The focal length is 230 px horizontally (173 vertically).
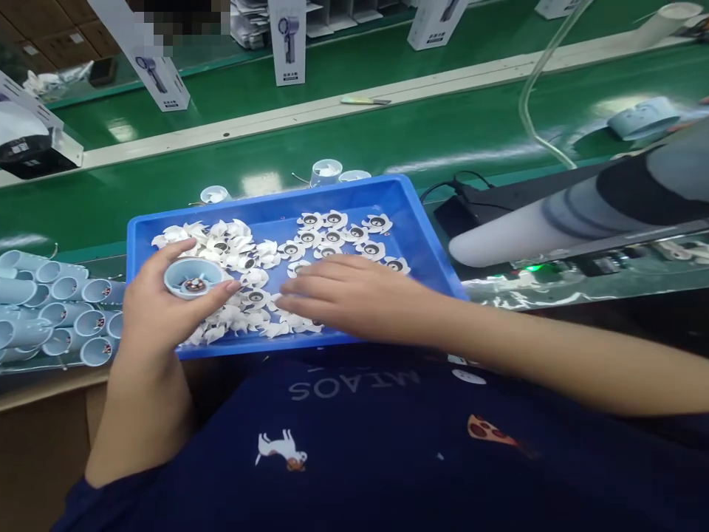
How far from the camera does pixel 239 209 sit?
35.4cm

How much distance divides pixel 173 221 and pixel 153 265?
23.8 cm

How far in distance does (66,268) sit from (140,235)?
6.80 inches

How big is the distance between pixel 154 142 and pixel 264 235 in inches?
17.57

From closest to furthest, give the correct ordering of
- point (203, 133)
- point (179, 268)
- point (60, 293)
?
point (179, 268) → point (60, 293) → point (203, 133)

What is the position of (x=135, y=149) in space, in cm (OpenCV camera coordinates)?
(-50.8, -38.1, 42.3)

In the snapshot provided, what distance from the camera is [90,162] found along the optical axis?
39.9cm

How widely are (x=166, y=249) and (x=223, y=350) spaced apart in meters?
0.191

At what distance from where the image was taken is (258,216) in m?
0.384

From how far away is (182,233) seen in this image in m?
0.310

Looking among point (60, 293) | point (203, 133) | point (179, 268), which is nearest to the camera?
point (179, 268)

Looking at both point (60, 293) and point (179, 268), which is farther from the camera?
point (60, 293)

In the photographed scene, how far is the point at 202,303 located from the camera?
162mm

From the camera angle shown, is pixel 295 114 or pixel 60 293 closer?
pixel 60 293

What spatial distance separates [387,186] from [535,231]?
0.214m

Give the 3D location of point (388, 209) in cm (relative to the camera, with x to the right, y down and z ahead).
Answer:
(5.0, -12.2, 43.0)

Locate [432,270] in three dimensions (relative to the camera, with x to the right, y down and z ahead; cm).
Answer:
(9.7, 0.8, 37.1)

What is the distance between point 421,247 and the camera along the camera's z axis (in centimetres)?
37.9

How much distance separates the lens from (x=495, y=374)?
9.97 inches

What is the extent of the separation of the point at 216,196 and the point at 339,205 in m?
0.233

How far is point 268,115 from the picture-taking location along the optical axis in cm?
50.8

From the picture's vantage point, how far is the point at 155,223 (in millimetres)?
306
